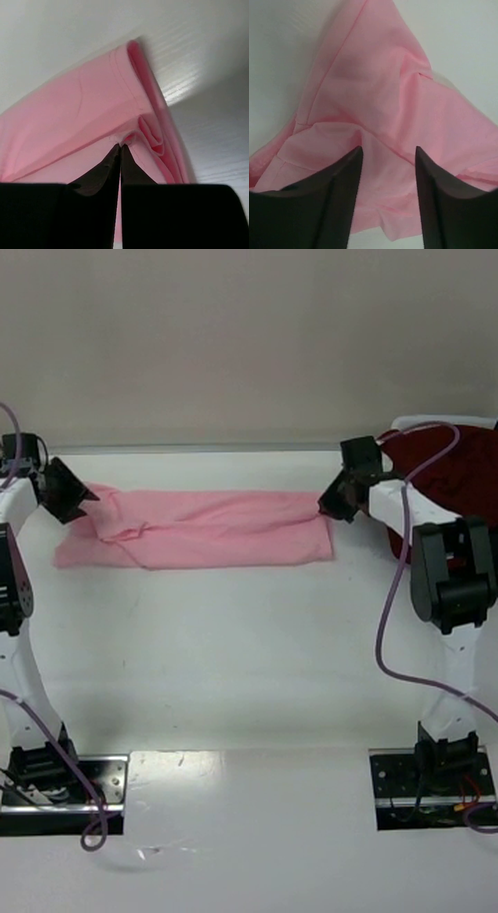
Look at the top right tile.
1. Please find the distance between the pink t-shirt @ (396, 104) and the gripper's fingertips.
2.5 inches
